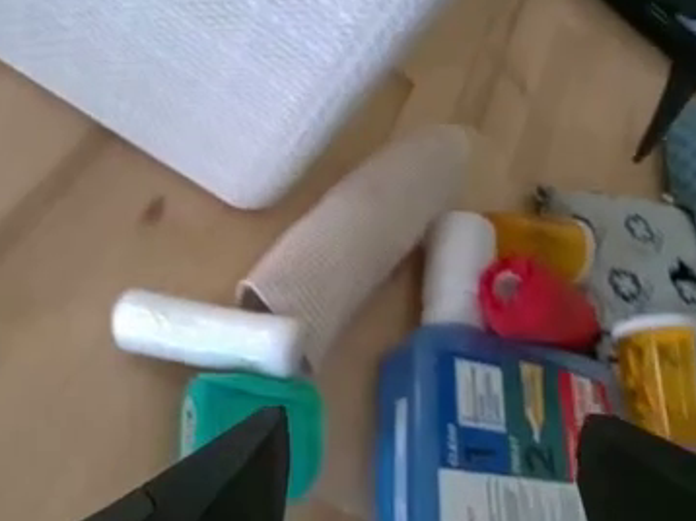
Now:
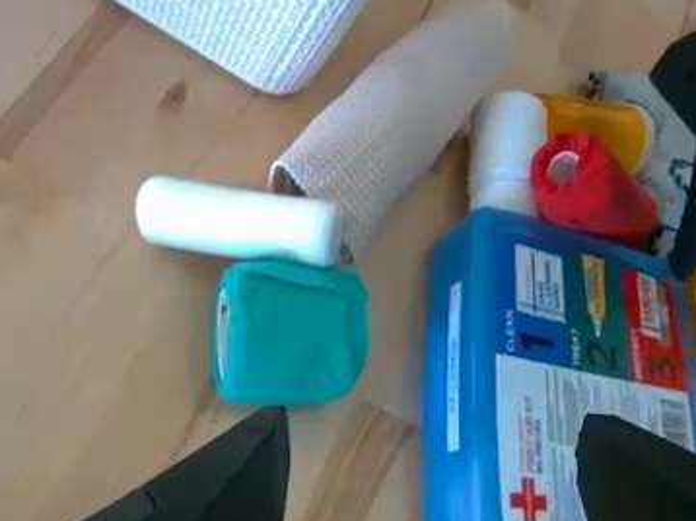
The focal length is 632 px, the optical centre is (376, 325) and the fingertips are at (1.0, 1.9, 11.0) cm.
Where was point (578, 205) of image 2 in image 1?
[520, 318]
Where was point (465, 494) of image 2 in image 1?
out of view
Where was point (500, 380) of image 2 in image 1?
[443, 494]
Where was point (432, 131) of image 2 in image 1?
[389, 249]
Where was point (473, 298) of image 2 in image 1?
[418, 414]
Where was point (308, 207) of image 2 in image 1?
[271, 323]
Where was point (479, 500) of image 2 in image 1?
out of view
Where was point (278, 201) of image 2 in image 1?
[244, 317]
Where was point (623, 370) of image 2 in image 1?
[561, 472]
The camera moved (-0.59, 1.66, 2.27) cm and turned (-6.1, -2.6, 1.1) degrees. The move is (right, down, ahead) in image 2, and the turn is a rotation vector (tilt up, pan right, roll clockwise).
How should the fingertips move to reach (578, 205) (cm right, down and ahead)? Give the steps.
Same point in image 1: (520, 318)
Lens distortion: small
With the camera's turn undone = (520, 318) rotated by (6.1, 2.6, -1.1) degrees = (551, 247)
Shift in y = 247 - 205 = 42 px
Pixels from centre = 247 - 325 = -78 px
Depth = (focal length * move down - pixels from centre * move ahead) / shift = (632 * 1.66 - (-78) * 2.27) / 42 = (1049.12 - (-177.06)) / 42 = 1226.18 / 42 = 29.2 cm
Right of the camera = (x - centre x) * depth / focal length = (578 - 376) * 29.2 / 632 = 9.3 cm
Down from the camera = (y - centre y) * depth / focal length = (205 - 325) * 29.2 / 632 = -5.5 cm
From the fingertips = (right, down, depth) - fingertips = (9.3, -5.5, 29.2) - (1.0, 1.9, 11.0) = (8.3, -7.4, 18.2) cm
Between the fingers? no
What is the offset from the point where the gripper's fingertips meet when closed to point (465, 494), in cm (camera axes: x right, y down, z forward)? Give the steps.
Same point in image 1: out of view, so can't triangulate
Estimated depth ~ 24.0 cm
Right of the camera = (x - centre x) * depth / focal length = (465 - 376) * 24.0 / 632 = 3.4 cm
Down from the camera = (y - centre y) * depth / focal length = (494 - 325) * 24.0 / 632 = 6.4 cm
From the fingertips = (right, down, depth) - fingertips = (3.4, 6.4, 24.0) - (1.0, 1.9, 11.0) = (2.4, 4.5, 13.0) cm
Between the fingers? no
